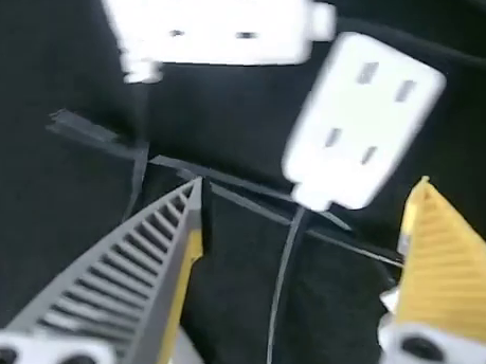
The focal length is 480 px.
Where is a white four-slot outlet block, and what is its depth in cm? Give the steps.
Location: (362, 117)
Endpoints: (316, 211), (396, 50)
Size in pixels = √((396 - 316)² + (211 - 50)²) = 180 px
True size ≈ 5.7 cm
Distance = focal length × true size / size in pixels = 480 × 5.7 / 180 = 15.2 cm
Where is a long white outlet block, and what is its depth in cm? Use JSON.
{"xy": [223, 14], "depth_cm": 14.8}
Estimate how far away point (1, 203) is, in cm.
18.8
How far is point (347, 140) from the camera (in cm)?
14.5
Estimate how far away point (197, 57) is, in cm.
15.1
